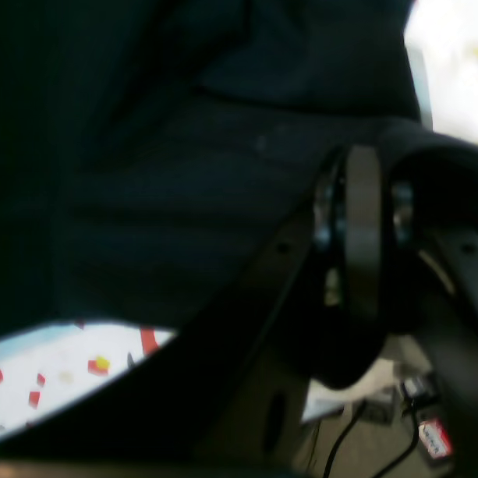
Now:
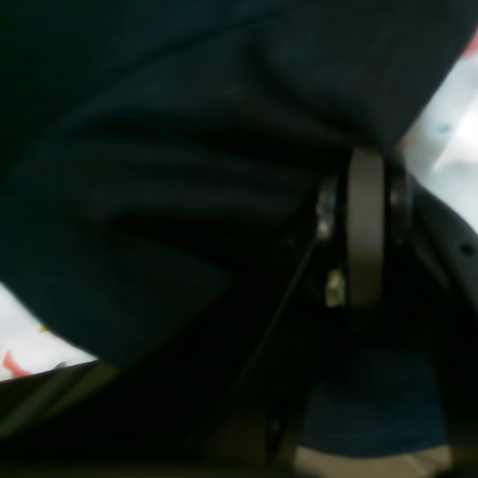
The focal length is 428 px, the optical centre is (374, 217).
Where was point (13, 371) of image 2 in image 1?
hidden
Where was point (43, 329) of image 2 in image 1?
hidden
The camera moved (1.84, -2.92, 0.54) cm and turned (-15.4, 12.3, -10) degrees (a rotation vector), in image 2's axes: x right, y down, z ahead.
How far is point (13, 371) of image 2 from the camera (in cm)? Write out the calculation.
Match in image 1: hidden, so can't triangulate
Depth by eye ≈ 19.7 cm
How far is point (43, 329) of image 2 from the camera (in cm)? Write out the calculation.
Match in image 1: hidden, so can't triangulate
Depth by eye ≈ 18.9 cm
